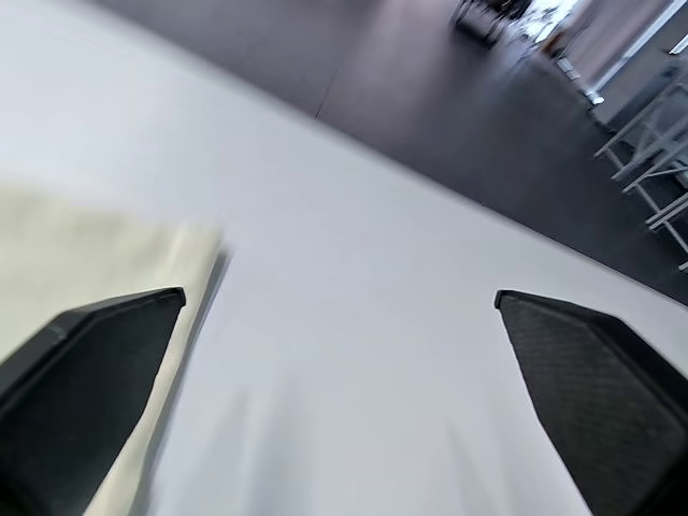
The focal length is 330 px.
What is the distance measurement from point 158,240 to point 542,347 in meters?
0.167

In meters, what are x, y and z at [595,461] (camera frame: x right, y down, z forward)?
(0.047, 0.035, 0.061)

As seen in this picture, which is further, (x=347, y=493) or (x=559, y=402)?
(x=347, y=493)

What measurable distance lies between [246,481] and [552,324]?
11.5 cm

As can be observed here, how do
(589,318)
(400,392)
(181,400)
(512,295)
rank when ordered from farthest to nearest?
(400,392) → (181,400) → (512,295) → (589,318)

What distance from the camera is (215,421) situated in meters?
0.128

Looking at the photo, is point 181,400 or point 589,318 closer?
point 589,318

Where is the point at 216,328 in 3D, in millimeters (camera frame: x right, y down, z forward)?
(-59, 24, 150)

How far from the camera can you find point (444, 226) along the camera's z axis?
276 mm

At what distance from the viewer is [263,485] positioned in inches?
4.79

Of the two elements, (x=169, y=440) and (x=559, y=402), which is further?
(x=169, y=440)

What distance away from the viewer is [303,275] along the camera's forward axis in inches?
7.38

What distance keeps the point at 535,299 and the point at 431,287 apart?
0.464 feet

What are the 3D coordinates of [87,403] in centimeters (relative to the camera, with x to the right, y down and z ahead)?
(-4.9, 2.5, 6.3)

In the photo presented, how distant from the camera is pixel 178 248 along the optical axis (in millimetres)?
164

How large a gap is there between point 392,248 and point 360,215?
0.035 metres

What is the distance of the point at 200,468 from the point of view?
0.384 feet

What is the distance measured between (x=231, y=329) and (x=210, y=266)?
36 mm

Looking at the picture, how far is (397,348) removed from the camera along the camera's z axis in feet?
0.604

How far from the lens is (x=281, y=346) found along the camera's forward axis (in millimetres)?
158

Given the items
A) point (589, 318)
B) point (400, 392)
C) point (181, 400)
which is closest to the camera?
point (589, 318)

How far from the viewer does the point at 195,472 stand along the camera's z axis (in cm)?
11.6
